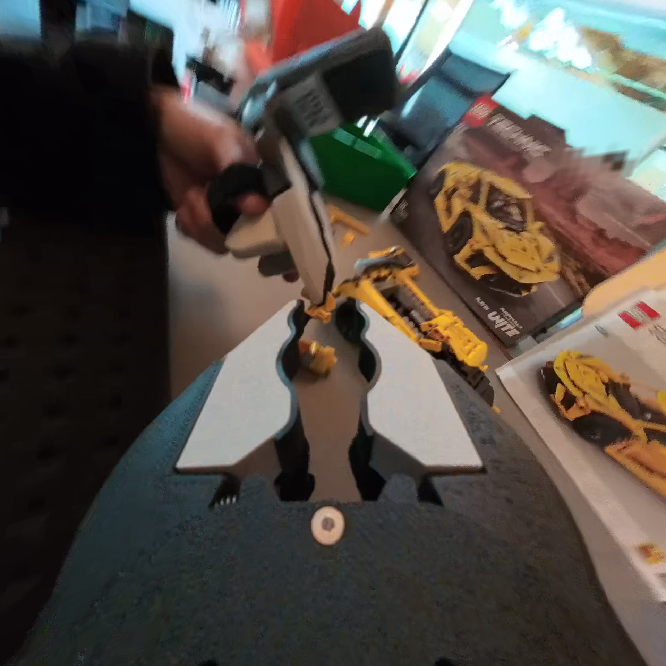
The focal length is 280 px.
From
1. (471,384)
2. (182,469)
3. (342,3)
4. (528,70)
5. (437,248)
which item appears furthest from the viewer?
(528,70)

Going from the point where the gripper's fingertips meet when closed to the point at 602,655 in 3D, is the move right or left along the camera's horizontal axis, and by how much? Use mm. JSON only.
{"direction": "right", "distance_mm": 38}

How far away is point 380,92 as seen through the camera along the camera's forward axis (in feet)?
0.643

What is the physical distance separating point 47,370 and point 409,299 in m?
0.323

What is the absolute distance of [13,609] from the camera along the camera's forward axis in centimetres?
10.1

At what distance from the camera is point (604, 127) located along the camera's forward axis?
312.2 centimetres

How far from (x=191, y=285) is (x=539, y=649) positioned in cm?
28.7

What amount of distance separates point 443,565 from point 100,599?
5.2cm

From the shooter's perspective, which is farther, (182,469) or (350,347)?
(350,347)

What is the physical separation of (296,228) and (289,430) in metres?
0.119

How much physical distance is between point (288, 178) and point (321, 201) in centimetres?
7.3

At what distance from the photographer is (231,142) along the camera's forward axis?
7.13 inches

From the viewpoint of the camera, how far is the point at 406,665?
0.036 m

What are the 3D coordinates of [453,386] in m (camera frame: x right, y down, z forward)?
(0.036, 0.016, 0.084)

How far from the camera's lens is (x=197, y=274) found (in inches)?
10.67

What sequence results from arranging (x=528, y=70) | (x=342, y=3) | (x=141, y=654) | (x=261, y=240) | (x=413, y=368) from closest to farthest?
(x=141, y=654), (x=413, y=368), (x=261, y=240), (x=342, y=3), (x=528, y=70)

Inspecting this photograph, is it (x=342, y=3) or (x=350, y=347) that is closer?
(x=350, y=347)

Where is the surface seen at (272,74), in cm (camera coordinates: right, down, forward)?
(-4.4, -18.9, 20.4)

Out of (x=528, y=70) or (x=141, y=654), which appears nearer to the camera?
(x=141, y=654)

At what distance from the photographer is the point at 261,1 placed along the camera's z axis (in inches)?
27.44

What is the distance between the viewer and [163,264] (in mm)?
237

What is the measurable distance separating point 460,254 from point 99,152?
0.535 metres

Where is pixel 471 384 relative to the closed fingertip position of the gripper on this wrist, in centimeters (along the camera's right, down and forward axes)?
(14.5, 6.8, 13.9)

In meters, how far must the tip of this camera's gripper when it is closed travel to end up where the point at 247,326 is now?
0.134

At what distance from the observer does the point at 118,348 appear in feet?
0.573

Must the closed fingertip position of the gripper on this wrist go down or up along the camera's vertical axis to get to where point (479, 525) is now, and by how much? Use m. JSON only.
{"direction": "down", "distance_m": 0.049}

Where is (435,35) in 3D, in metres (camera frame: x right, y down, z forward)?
(1.695, -4.907, 4.605)
